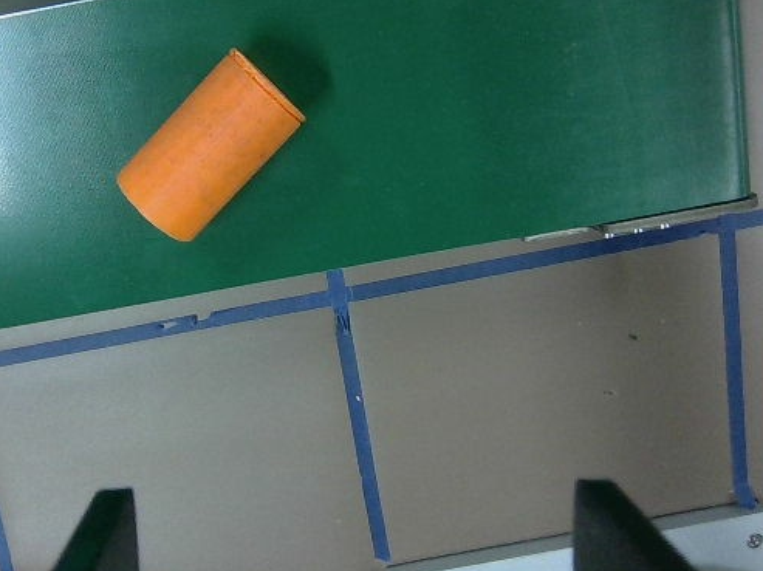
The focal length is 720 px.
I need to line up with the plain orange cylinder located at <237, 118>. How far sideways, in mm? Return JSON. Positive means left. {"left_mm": 39}
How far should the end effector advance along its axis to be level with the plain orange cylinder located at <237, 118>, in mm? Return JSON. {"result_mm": 172}
